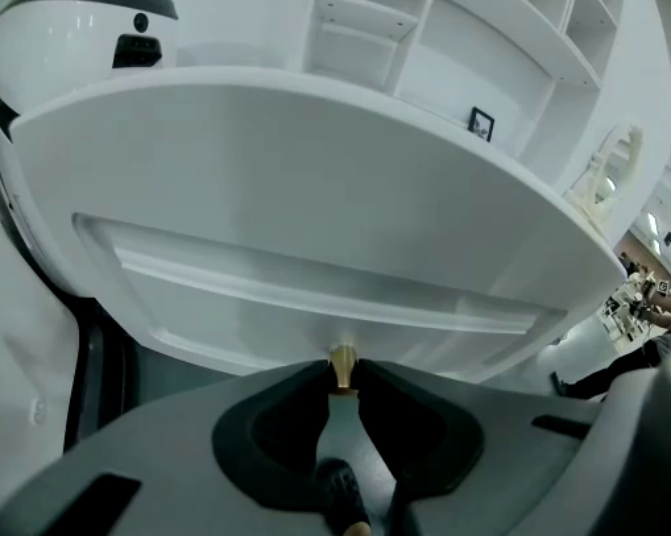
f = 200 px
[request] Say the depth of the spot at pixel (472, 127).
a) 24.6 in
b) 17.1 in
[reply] a
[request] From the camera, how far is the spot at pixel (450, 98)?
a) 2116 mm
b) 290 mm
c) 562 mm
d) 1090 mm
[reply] c
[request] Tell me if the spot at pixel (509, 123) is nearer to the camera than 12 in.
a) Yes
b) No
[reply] b
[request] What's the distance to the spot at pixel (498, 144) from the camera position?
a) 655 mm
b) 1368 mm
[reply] a
